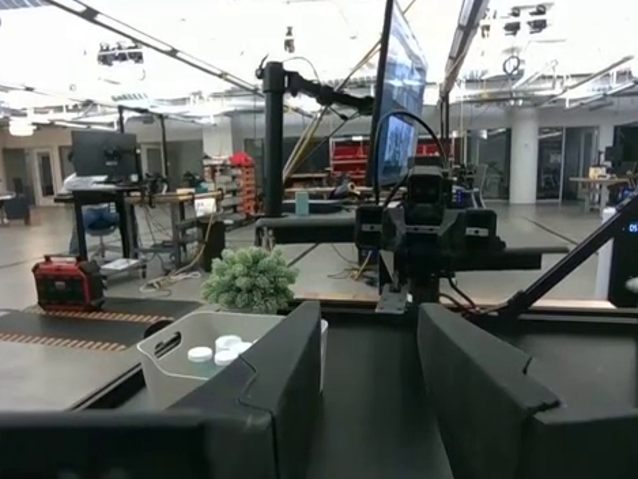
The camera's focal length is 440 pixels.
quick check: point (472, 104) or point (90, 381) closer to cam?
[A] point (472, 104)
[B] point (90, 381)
[B] point (90, 381)
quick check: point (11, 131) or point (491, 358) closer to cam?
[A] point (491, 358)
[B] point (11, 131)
[A] point (491, 358)
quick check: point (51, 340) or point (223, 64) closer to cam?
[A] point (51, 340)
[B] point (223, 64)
[A] point (51, 340)
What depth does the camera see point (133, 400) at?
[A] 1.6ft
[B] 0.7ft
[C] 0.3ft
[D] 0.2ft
[A] 1.6ft
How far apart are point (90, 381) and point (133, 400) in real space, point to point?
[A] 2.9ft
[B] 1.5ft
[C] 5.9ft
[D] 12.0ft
[C] 5.9ft
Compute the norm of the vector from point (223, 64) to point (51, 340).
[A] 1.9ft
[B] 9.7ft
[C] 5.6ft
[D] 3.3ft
[B] 9.7ft
